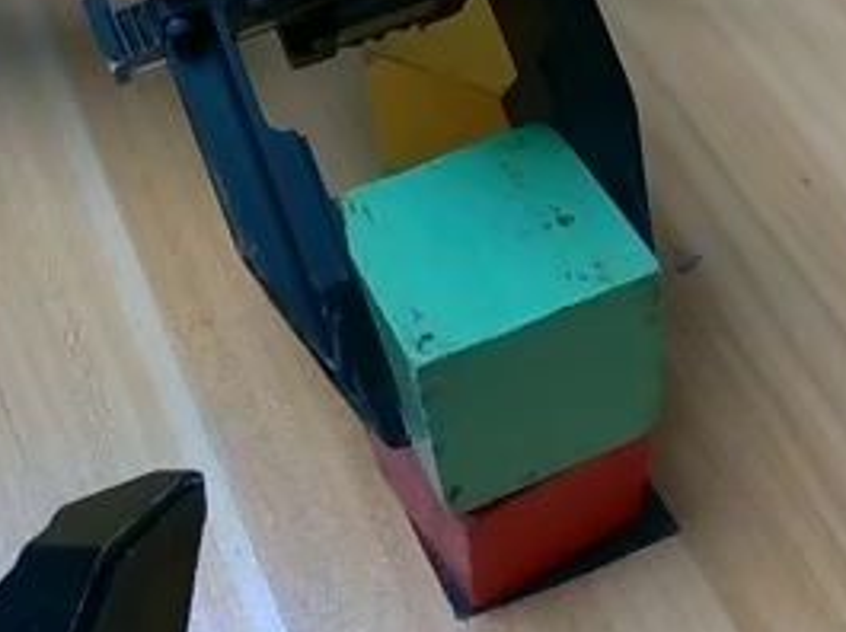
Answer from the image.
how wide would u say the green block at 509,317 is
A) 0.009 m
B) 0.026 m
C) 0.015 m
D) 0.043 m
D

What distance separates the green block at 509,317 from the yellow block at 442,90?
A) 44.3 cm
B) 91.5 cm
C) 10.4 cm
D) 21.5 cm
C

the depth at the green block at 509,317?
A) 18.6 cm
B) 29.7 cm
A

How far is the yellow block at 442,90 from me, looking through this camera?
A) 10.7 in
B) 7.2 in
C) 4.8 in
A

